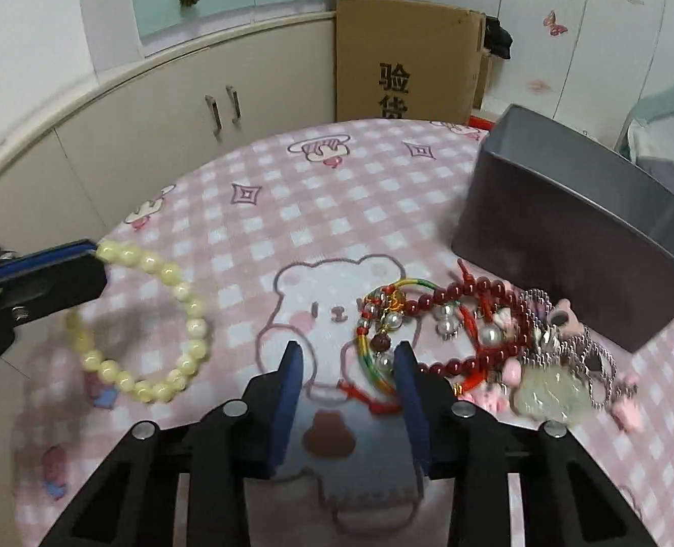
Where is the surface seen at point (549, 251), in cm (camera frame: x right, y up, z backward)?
(10.3, 1.1, -12.7)

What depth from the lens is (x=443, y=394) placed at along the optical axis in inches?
3.30

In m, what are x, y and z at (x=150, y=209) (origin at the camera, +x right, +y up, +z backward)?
(-0.143, 0.049, -0.207)

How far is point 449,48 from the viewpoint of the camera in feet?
2.26

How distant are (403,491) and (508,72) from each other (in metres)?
1.68

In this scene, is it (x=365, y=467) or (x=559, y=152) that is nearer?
(x=365, y=467)

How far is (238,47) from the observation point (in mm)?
589

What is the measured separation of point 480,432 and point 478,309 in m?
0.09

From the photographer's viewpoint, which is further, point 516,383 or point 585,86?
point 585,86

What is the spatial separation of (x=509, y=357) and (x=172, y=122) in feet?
2.33

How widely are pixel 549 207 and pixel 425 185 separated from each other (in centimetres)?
10.7

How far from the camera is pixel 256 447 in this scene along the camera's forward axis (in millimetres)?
67

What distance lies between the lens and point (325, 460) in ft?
0.35

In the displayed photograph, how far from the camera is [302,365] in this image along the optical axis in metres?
0.11

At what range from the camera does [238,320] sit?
0.482 ft

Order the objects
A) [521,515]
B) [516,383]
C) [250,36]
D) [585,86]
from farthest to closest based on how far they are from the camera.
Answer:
[585,86]
[250,36]
[516,383]
[521,515]

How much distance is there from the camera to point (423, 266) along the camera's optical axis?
0.543ft
